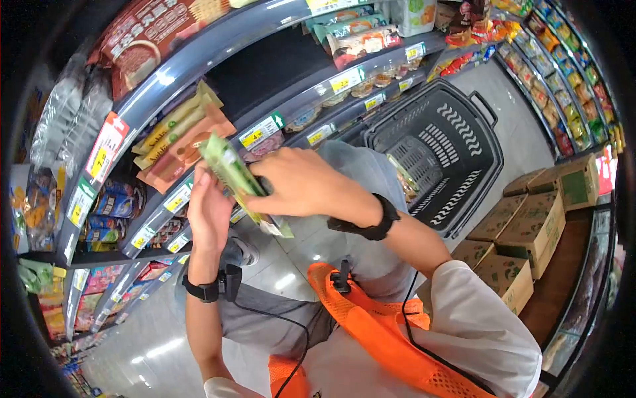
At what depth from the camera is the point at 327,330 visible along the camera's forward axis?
40.6 centimetres

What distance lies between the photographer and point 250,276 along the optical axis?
77.0 centimetres

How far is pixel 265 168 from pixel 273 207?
0.162 feet

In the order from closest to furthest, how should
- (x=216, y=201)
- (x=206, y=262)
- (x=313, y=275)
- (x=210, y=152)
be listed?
1. (x=210, y=152)
2. (x=206, y=262)
3. (x=216, y=201)
4. (x=313, y=275)

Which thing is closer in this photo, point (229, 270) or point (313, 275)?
point (229, 270)

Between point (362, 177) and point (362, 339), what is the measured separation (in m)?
0.266

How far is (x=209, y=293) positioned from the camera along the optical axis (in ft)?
0.852

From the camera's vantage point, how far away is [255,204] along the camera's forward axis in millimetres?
248

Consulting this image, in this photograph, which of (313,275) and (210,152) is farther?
(313,275)

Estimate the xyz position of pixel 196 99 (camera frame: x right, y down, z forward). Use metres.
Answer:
(-0.230, -0.183, 0.292)

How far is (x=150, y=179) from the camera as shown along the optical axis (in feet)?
0.897

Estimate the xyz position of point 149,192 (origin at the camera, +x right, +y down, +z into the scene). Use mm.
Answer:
(-374, -12, 328)

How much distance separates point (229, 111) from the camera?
35.6cm

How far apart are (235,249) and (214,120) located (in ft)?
1.538

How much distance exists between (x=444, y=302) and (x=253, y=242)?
75.4 centimetres

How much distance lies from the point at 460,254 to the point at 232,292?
0.879 metres

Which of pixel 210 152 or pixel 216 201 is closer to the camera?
pixel 210 152

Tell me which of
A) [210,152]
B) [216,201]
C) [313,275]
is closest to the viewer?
[210,152]

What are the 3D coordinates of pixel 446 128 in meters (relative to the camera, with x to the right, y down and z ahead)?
(0.497, -0.277, 0.660)

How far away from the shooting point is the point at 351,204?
24.2 cm

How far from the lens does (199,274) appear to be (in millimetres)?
248

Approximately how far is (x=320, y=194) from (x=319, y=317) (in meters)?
0.368

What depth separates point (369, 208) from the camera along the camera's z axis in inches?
9.69
